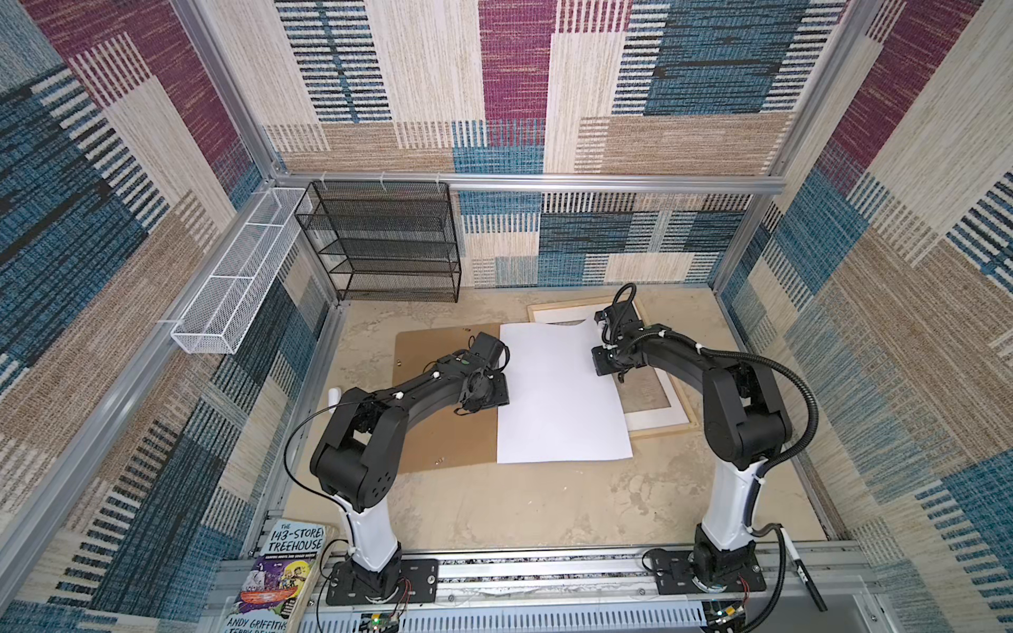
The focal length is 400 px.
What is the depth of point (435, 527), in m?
0.813
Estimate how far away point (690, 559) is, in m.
0.762
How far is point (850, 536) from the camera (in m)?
0.806
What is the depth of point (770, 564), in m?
0.777
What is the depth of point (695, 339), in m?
1.122
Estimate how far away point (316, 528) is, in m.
0.783
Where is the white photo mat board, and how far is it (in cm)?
(638, 420), 97.1 cm
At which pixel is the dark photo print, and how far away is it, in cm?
(558, 410), 95.7 cm
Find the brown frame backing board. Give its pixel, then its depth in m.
(419, 346), 1.131 m
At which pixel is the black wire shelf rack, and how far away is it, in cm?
(378, 240), 112.6 cm
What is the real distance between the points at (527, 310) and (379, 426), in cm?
72.6
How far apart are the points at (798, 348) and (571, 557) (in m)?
0.702
